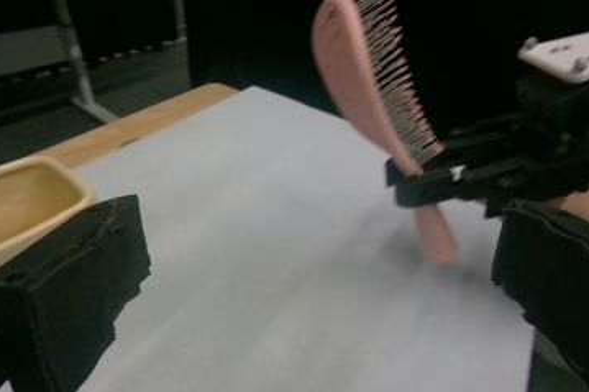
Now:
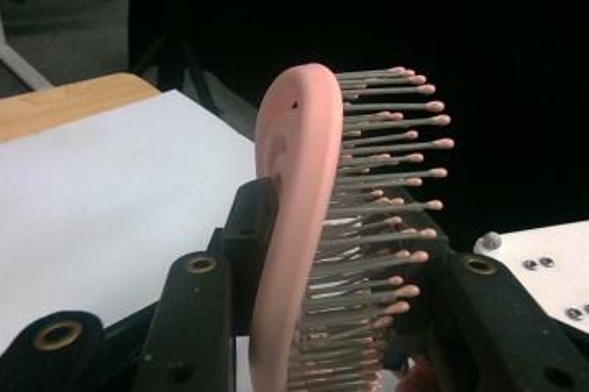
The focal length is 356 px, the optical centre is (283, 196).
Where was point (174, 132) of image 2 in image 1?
[262, 112]
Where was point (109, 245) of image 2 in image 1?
[240, 183]
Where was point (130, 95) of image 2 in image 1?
[221, 96]
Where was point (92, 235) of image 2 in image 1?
[227, 178]
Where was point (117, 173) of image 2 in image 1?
[230, 141]
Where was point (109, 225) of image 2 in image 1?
[236, 172]
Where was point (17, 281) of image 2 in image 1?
[190, 206]
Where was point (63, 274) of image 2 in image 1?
[216, 201]
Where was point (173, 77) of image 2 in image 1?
hidden
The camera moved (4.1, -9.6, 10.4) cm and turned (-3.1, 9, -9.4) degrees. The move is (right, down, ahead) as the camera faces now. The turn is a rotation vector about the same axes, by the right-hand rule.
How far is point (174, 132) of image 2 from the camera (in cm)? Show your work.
Match in image 1: (262, 112)
Lens distortion: small
Corrected for the turn = (262, 112) rotated by (3.1, -9, 9.4) degrees = (221, 83)
Parallax in y = 83 - 132 = -49 px
Pixels from centre = 83 - 196 = -113 px
Depth = (focal length * move down - pixels from centre * move ahead) / parallax = (356 * (-9.6) - (-113) * 10.4) / (-49) = (-3417.6 - (-1175.2)) / (-49) = -2242.4 / (-49) = 45.8 cm
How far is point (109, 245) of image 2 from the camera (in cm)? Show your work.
Match in image 1: (240, 183)
Lens distortion: small
Corrected for the turn = (240, 183) rotated by (3.1, -9, 9.4) degrees = (186, 151)
Parallax in y = 151 - 245 = -94 px
Pixels from centre = 151 - 196 = -45 px
Depth = (focal length * move down - pixels from centre * move ahead) / parallax = (356 * (-9.6) - (-45) * 10.4) / (-94) = (-3417.6 - (-468)) / (-94) = -2949.6 / (-94) = 31.4 cm
